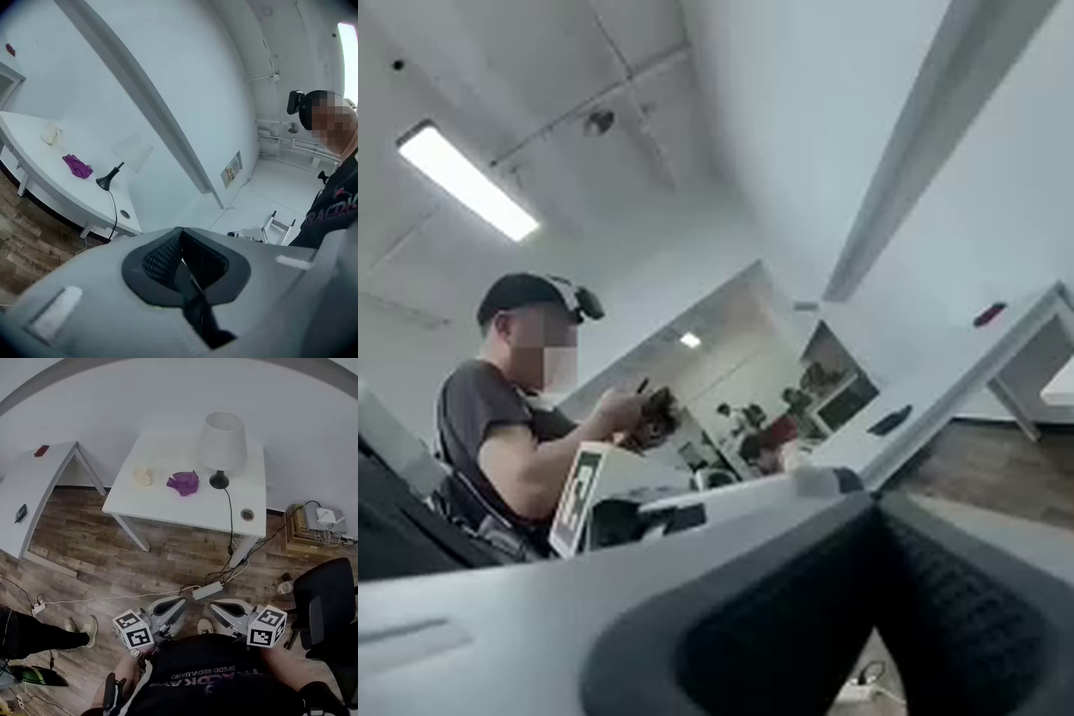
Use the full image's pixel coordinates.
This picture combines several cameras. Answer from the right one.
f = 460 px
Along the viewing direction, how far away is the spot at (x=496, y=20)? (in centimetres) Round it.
Somewhere near 187 cm.
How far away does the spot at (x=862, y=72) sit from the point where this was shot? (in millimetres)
I'd estimate 1156 mm.
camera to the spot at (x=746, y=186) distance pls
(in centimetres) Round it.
I'd say 341 cm.
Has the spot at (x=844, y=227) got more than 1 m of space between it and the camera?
Yes
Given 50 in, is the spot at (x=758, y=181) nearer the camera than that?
No
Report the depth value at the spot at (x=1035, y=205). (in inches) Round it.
The camera is 41 in from the spot at (x=1035, y=205).
